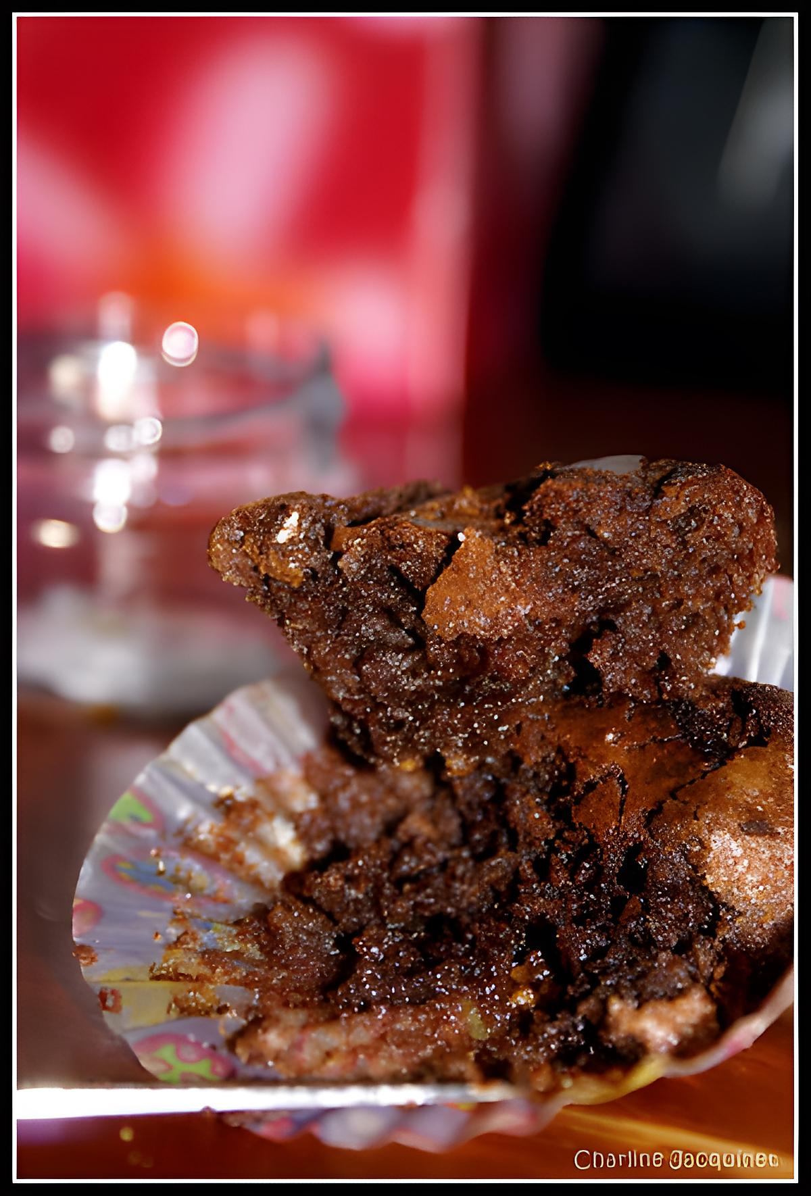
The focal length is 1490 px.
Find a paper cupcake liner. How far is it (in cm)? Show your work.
Position in the image: (253, 865)
Opposite edges: (73, 919), (784, 978)
Size in the image = sqrt((784 - 73)^2 + (978 - 919)^2) = 713 px
True size: about 7.7 cm
Distance = focal length * true size / size in the image = 1490 * 7.7 / 713 = 16.1 cm
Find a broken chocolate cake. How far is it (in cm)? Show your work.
Position in the image: (517, 782)
Opposite edges: (464, 1079), (574, 471)
Size in the image = sqrt((574 - 464)^2 + (1079 - 471)^2) = 618 px
True size: about 6.2 cm
Distance = focal length * true size / size in the image = 1490 * 6.2 / 618 = 14.9 cm
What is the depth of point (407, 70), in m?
0.30
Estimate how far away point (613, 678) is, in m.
0.15
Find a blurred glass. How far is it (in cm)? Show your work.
Position in the image: (158, 500)
Opposite edges: (93, 701), (251, 317)
Size in the image = sqrt((251 - 93)^2 + (701 - 317)^2) = 415 px
True size: about 7.5 cm
Distance = focal length * true size / size in the image = 1490 * 7.5 / 415 = 26.9 cm
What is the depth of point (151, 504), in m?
0.26
